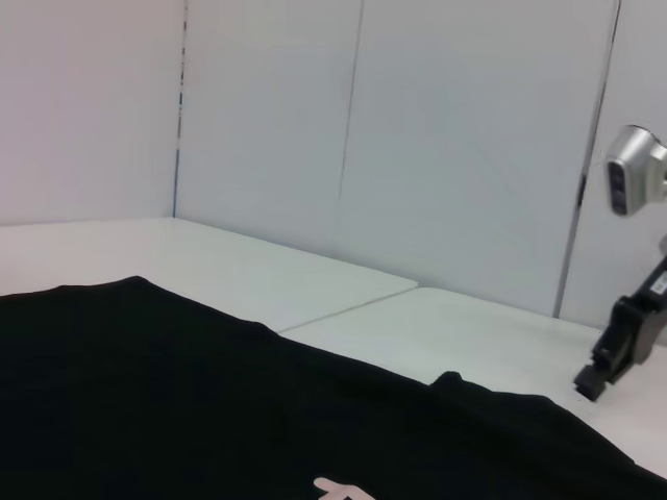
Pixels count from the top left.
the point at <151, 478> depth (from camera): 38.9 cm.
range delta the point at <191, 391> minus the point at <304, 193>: -61.0 cm.
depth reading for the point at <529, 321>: 86.5 cm.
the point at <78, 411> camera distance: 45.6 cm.
